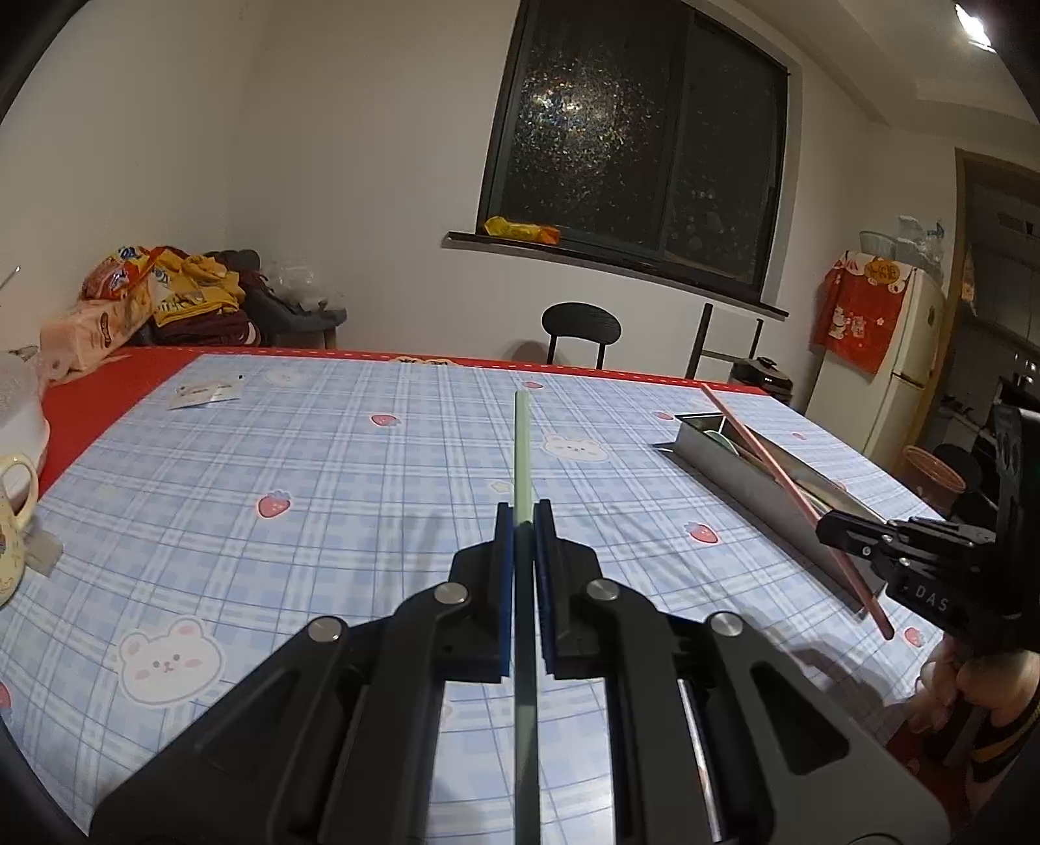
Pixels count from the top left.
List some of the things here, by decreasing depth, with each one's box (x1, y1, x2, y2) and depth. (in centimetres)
black rice cooker: [729, 357, 793, 406]; 127.2 cm
black chair: [542, 302, 621, 369]; 119.0 cm
yellow plastic bag: [484, 216, 560, 246]; 118.3 cm
red cloth: [155, 310, 256, 346]; 58.0 cm

